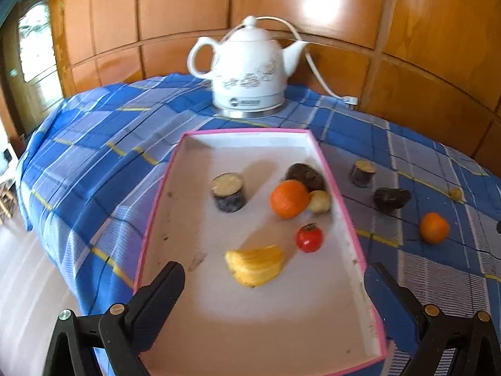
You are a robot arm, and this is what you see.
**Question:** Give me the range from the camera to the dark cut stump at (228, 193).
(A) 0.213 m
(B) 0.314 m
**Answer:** A

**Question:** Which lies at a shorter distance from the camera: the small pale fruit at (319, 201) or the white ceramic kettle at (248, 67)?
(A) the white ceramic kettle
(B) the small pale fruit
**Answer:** B

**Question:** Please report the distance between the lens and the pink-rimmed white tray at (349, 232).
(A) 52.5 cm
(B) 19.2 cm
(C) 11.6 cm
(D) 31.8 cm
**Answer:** B

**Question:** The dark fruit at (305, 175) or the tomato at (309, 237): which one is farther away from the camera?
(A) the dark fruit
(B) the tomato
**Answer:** A

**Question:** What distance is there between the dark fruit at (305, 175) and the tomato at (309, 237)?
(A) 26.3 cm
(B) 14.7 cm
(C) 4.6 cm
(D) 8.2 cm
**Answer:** D

